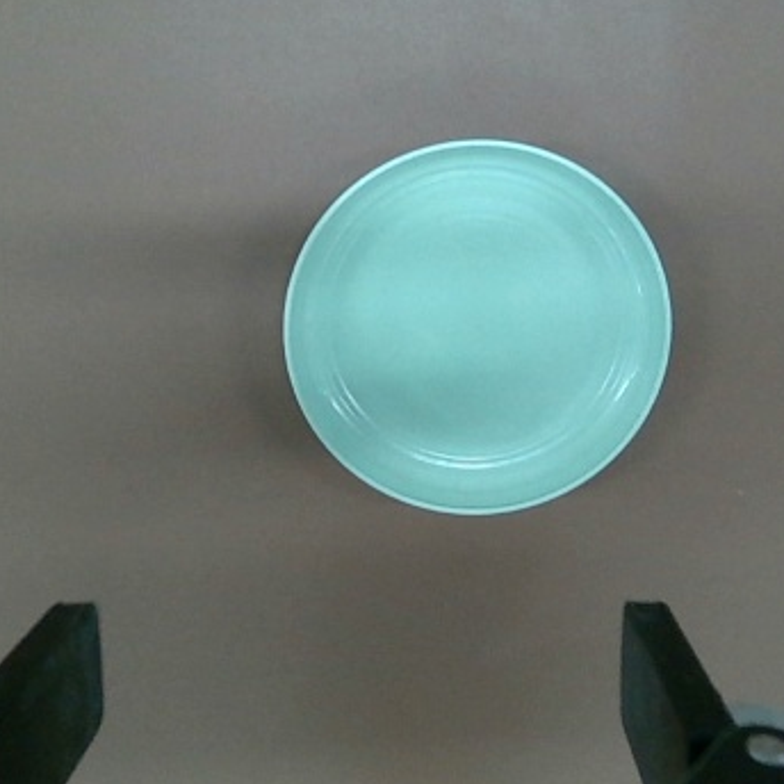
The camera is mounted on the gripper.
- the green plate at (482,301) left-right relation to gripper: Right
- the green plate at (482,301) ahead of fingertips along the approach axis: 30.7 cm
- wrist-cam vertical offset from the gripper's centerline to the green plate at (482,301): Up by 2.8 cm
